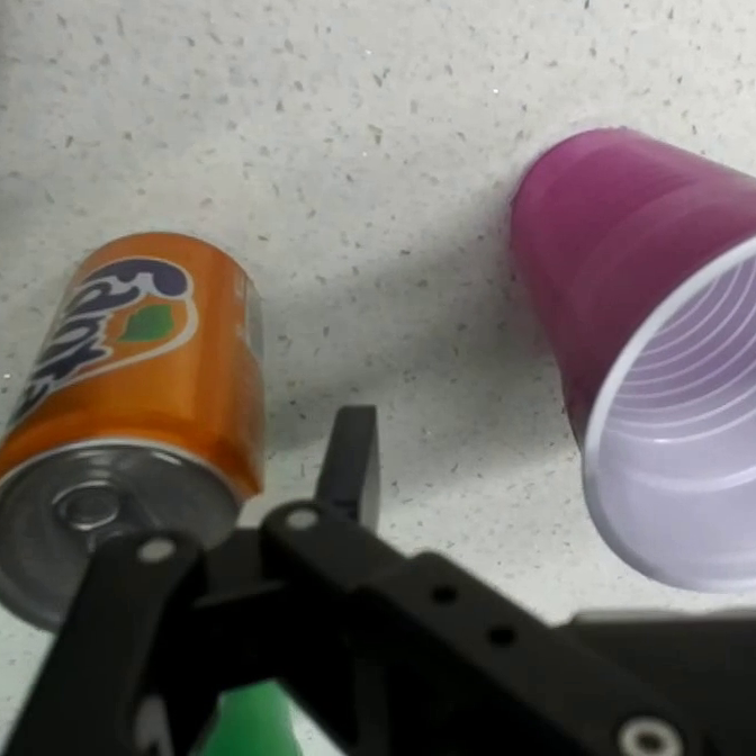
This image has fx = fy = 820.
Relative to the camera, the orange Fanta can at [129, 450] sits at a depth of 0.158 m.
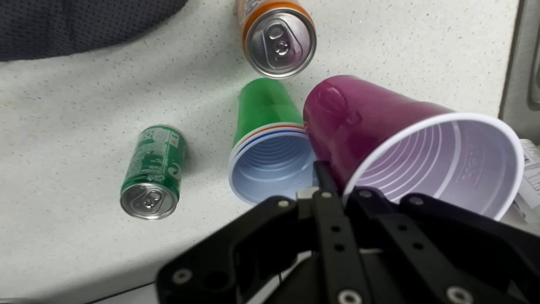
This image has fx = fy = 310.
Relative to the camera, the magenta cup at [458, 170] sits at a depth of 0.178 m.
